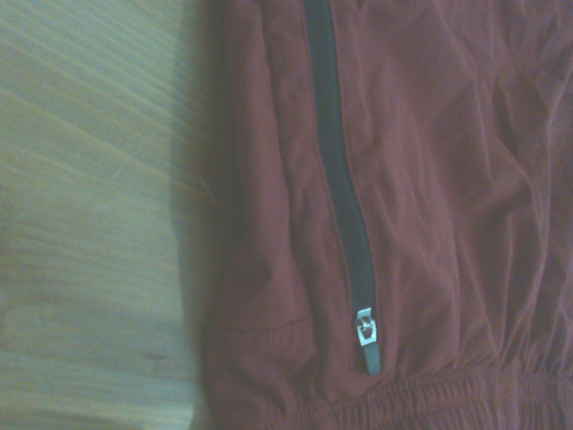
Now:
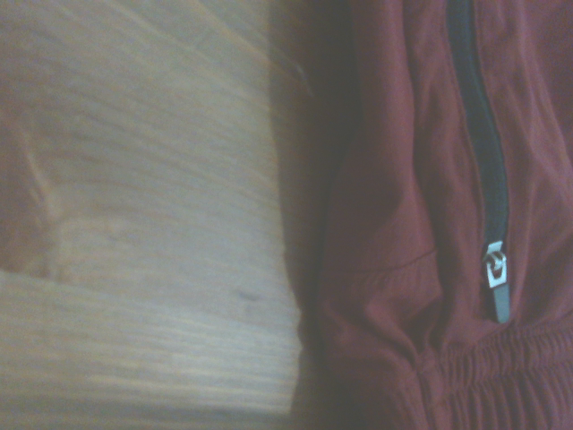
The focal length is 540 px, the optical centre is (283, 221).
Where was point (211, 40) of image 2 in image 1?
[127, 173]
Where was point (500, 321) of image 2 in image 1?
[371, 373]
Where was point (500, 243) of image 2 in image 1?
[368, 309]
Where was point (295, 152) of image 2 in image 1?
[199, 245]
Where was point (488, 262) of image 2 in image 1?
[358, 325]
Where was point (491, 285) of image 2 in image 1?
[362, 344]
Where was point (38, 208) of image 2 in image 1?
out of view
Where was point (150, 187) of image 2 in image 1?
[75, 281]
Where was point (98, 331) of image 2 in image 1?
[33, 384]
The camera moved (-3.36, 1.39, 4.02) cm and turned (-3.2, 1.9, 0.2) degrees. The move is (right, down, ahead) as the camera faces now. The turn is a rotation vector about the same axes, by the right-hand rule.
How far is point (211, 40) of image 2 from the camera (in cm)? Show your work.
Same point in image 1: (127, 173)
Lens distortion: small
With the camera's turn undone = (127, 173) rotated by (3.2, -1.9, -0.2) degrees = (106, 142)
Disparity in x = 106 − 211 = -105 px
Pixels from centre = 106 − 283 = -177 px
Depth = (focal length × move right − pixels from centre × move ahead) / disparity = (540 × (-3.36) − (-177) × 4.02) / (-105) = (-1814.4 − (-711.54)) / (-105) = -1102.86 / (-105) = 10.5 cm
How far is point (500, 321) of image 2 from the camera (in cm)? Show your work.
Same point in image 1: (371, 373)
Lens distortion: small
With the camera's turn undone = (371, 373) rotated by (3.2, -1.9, -0.2) degrees = (352, 340)
Disparity in x = 352 − 500 = -148 px
Pixels from centre = 352 − 283 = 69 px
Depth = (focal length × move right − pixels from centre × move ahead) / disparity = (540 × (-3.36) − 69 × 4.02) / (-148) = (-1814.4 − 277.38) / (-148) = -2091.78 / (-148) = 14.1 cm
